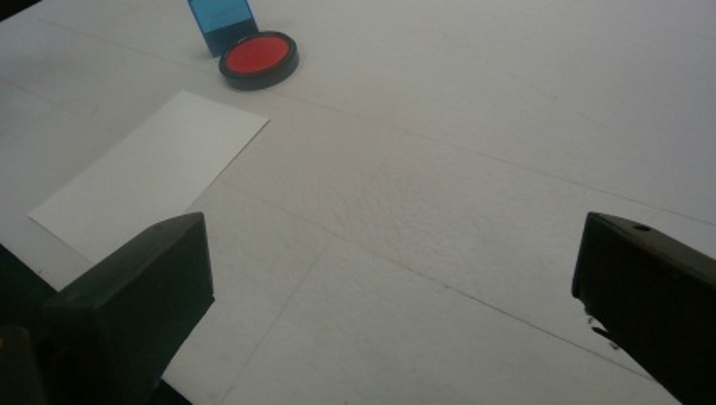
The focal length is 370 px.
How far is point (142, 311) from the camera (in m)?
0.065
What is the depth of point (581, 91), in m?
0.254
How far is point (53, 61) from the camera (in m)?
0.381
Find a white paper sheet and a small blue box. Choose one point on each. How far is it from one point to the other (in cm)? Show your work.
White paper sheet: at (142, 183), depth ~ 25.9 cm
Small blue box: at (225, 17), depth ~ 32.3 cm
Difference in the image plane ~ 15.4 cm
Depth difference = 32.3 - 25.9 = 6.4 cm
Distance = sqrt(difference in the image plane**2 + depth difference**2) = sqrt(15.4**2 + 6.4**2) = 16.7 cm
